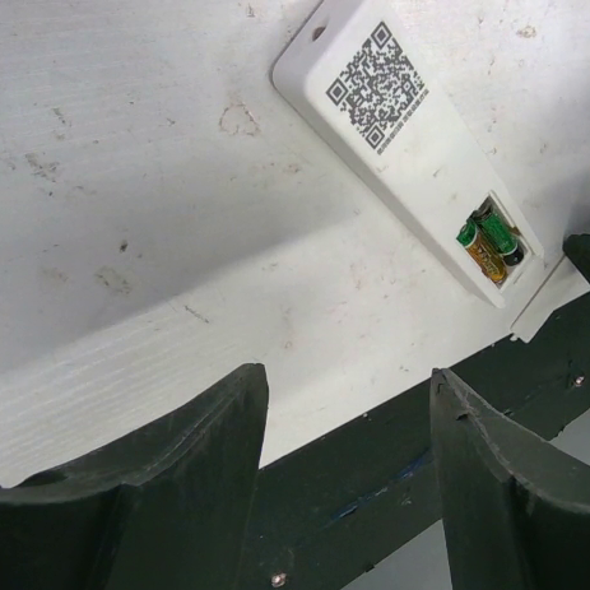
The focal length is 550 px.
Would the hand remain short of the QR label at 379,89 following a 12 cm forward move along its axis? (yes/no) no
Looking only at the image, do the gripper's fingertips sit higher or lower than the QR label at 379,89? lower
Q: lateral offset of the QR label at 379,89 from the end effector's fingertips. right: 0.8 cm
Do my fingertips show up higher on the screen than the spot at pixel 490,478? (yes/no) yes
